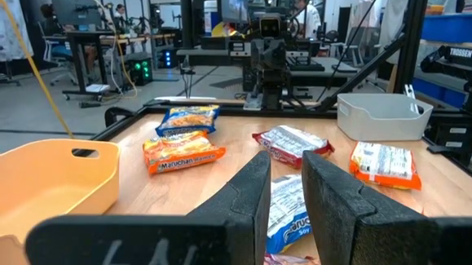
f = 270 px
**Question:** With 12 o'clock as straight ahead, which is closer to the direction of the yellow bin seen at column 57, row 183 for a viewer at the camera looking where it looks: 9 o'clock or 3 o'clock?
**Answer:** 9 o'clock

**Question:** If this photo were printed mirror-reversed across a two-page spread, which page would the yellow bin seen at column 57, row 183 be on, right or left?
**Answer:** right

